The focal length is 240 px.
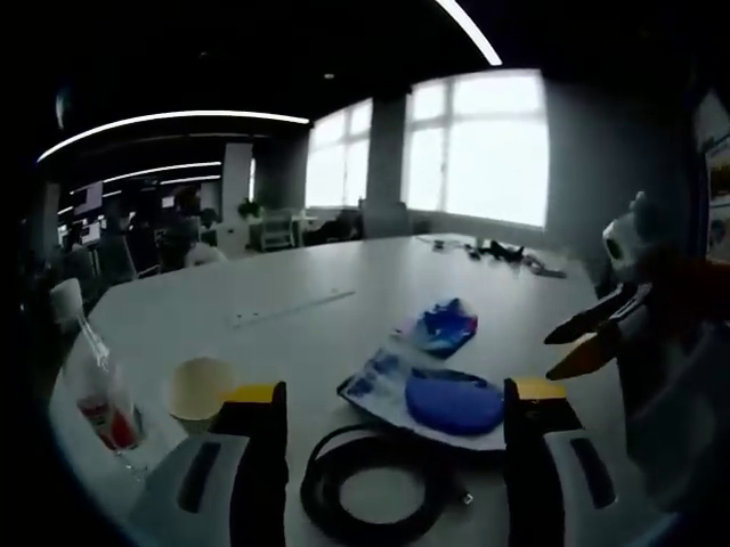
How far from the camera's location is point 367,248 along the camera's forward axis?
3.548 ft

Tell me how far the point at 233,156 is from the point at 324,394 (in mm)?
5938

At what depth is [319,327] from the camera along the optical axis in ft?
1.28

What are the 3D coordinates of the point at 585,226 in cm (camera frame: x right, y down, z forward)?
(175.7, -48.4, 159.7)

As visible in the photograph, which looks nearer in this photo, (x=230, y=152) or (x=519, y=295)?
(x=519, y=295)

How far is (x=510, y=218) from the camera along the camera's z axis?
6.945ft

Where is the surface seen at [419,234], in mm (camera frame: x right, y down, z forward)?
(366, -558, 2881)

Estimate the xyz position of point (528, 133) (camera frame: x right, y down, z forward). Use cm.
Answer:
(135.6, -142.2, 174.5)

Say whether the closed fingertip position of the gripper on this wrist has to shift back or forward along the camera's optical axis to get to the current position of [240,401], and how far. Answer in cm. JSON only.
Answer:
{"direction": "back", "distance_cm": 4.7}

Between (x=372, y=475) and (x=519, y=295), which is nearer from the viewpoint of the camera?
(x=372, y=475)

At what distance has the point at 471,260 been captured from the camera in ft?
3.24

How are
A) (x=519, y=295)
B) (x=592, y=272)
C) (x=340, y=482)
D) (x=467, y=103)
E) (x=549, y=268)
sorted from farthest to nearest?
(x=467, y=103)
(x=592, y=272)
(x=549, y=268)
(x=519, y=295)
(x=340, y=482)

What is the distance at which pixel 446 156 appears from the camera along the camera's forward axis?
240.8 cm

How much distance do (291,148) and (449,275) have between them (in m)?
5.14

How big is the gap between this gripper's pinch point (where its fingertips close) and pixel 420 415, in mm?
107

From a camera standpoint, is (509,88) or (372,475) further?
(509,88)

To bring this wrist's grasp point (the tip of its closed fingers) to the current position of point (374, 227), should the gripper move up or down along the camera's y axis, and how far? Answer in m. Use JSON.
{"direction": "up", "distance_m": 0.394}

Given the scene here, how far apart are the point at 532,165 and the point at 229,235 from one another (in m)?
3.42

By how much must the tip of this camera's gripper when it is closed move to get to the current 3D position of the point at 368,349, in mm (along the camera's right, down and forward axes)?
(-26, 49, 217)

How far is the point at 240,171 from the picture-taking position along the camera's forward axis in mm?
4336

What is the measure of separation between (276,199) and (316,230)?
325.1 cm

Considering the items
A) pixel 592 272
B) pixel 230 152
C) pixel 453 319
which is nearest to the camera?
pixel 453 319

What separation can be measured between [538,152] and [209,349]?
2.59m

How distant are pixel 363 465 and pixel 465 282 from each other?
1.984 feet

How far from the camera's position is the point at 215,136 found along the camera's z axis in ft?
11.26

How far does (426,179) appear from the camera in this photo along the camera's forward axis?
2.65 m

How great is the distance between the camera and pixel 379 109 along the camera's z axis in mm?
2795
